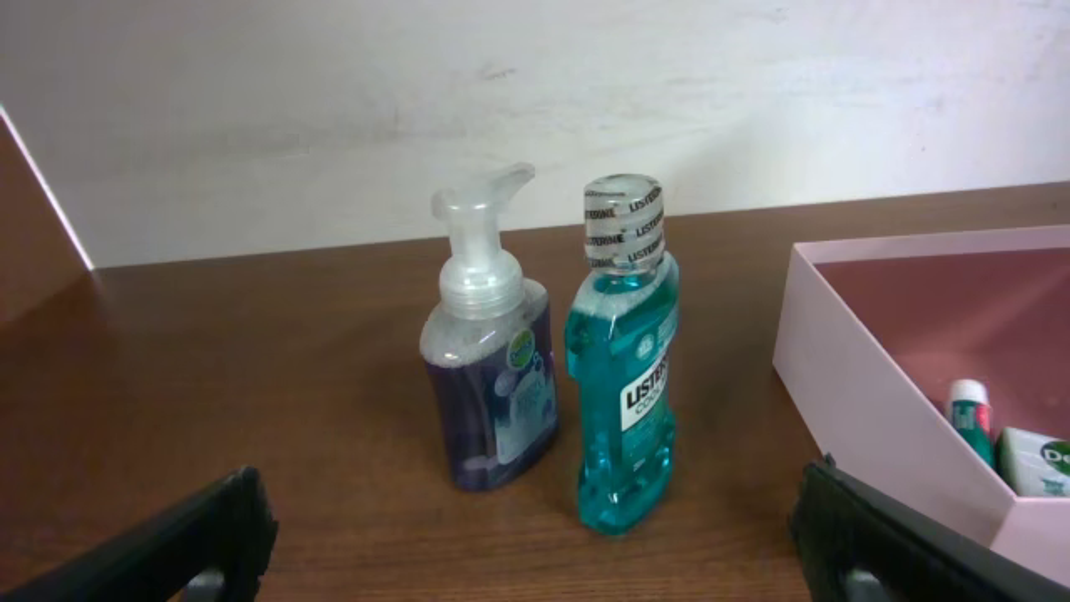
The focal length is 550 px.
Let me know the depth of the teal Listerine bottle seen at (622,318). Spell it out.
twenty-one centimetres

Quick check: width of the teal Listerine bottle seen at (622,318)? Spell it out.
four centimetres

